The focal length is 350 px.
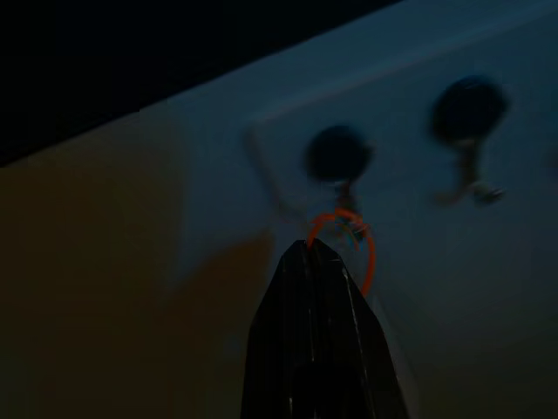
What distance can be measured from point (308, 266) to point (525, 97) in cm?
8.9

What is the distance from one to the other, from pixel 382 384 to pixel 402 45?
3.66 inches

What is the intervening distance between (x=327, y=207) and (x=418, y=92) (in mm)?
47

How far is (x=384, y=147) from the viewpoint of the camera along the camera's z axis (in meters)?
0.116

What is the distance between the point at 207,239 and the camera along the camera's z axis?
0.129 meters

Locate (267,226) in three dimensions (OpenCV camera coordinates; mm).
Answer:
(-4, 5, 128)

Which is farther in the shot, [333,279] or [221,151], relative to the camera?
[221,151]

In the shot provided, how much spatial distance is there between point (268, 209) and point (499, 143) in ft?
0.267

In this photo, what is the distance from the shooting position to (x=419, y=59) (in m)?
0.106

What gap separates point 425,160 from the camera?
0.389 feet

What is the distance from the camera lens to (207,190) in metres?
0.121

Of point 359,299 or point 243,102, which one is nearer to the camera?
point 359,299

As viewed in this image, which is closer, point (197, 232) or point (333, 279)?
point (333, 279)

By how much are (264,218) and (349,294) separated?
53 millimetres

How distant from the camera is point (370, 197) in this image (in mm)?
123

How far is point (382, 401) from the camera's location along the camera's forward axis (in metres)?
0.062

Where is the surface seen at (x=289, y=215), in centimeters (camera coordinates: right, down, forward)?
(0.3, 0.1, 12.6)

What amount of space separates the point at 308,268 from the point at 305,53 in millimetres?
63

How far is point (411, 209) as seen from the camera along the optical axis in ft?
0.412

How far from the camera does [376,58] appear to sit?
0.105 metres

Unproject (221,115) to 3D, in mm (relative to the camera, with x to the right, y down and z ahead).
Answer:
(-18, -30, 110)
